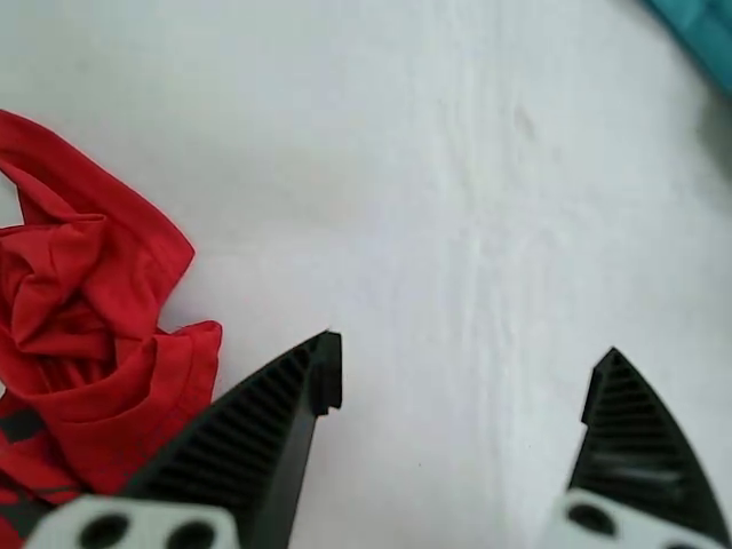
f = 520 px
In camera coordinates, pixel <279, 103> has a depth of 0.217 m.
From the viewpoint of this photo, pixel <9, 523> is 0.188 m away.
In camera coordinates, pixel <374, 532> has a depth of 0.249 m.
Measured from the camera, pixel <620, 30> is 0.193 m away.
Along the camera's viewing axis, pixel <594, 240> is 0.208 m out.
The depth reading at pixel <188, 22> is 0.216 m.
